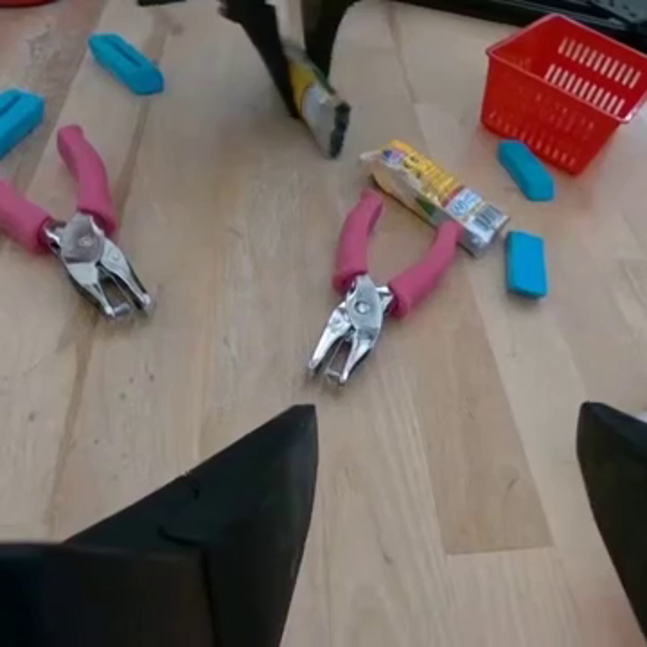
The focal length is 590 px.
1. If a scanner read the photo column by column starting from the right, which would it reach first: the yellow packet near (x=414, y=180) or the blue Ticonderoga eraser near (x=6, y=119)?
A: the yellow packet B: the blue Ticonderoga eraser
A
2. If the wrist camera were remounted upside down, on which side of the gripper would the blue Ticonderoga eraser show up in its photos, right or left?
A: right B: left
A
